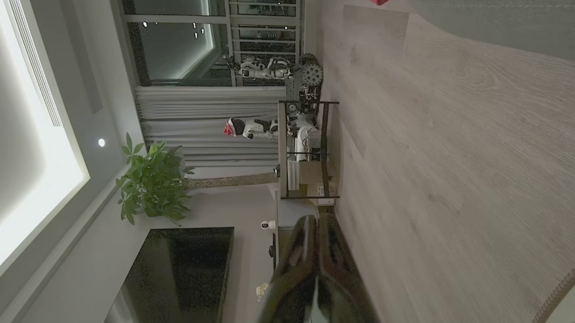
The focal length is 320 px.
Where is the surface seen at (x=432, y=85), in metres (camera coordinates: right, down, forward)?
(0.462, -0.239, 1.016)

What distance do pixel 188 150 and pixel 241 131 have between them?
91.6 cm

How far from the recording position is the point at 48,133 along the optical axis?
320.6 cm

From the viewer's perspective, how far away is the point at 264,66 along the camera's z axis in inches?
138.74

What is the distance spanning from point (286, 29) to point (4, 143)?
114.97 inches

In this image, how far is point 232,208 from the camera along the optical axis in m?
3.388

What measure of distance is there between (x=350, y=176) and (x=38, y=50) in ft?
9.359

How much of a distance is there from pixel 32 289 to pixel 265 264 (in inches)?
68.06

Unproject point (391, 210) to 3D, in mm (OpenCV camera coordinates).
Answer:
(467, 224, 1431)

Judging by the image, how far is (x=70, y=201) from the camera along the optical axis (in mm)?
3261

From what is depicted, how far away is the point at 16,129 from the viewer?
2883 millimetres

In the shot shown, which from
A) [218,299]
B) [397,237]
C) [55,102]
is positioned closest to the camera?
[397,237]

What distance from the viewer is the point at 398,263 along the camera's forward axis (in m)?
1.362

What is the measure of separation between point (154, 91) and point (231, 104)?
928mm

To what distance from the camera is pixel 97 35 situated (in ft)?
12.091

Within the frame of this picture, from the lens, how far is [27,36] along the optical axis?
2.906 metres

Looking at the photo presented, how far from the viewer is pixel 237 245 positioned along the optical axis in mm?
2880

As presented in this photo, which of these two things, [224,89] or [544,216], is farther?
[224,89]

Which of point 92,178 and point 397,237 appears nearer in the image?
point 397,237

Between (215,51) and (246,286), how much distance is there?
9.392 ft

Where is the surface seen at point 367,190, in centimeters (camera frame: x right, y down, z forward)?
(45.6, 16.8, 181.6)

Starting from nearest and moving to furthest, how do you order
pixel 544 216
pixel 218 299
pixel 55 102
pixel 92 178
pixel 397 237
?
pixel 544 216 < pixel 397 237 < pixel 218 299 < pixel 55 102 < pixel 92 178
